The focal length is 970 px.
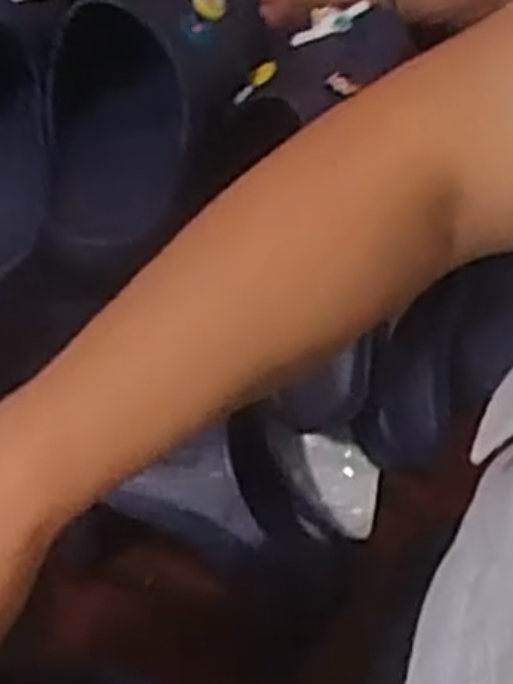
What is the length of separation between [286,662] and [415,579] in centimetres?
12.9

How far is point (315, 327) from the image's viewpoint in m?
0.386

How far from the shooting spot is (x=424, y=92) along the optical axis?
1.193 ft

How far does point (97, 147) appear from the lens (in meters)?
0.680

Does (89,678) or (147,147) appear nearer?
(147,147)

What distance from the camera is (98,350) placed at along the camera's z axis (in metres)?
0.387

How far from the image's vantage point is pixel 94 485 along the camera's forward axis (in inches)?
15.35

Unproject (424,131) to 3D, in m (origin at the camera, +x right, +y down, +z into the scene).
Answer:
(0.063, -0.079, 0.358)

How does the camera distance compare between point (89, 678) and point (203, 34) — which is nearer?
point (203, 34)

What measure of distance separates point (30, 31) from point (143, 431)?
39.2cm

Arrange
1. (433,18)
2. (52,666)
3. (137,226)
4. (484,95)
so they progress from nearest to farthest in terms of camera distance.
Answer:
(484,95) → (137,226) → (52,666) → (433,18)

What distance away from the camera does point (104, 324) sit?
0.393m

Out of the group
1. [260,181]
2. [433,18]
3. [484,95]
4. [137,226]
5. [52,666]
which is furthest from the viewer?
[433,18]

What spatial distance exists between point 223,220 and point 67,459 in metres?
0.111

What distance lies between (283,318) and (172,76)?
0.358m

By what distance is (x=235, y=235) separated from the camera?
38.3cm

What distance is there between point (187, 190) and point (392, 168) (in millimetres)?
344

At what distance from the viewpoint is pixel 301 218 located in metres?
0.373

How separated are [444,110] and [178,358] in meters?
0.139

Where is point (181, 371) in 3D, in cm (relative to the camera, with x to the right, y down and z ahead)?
(-2.9, 1.2, 38.6)

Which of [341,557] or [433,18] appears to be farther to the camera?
[433,18]

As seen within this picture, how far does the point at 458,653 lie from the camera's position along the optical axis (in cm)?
29.0

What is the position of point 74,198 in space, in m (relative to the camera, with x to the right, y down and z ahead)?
(-0.125, -0.100, 0.683)
